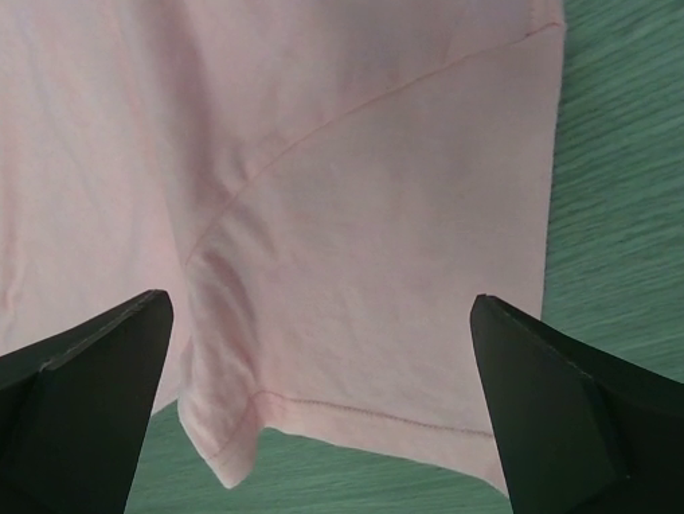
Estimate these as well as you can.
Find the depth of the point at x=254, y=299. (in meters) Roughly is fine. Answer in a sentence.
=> The depth at the point at x=254, y=299 is 0.24 meters.
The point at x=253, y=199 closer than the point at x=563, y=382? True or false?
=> False.
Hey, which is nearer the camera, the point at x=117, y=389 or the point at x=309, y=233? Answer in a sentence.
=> Between the point at x=117, y=389 and the point at x=309, y=233, the one that comes first in depth is the point at x=117, y=389.
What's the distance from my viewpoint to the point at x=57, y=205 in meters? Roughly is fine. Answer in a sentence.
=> The depth of the point at x=57, y=205 is 0.26 meters.
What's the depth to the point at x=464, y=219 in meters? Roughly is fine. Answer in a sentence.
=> The distance between the lens and the point at x=464, y=219 is 0.19 meters.
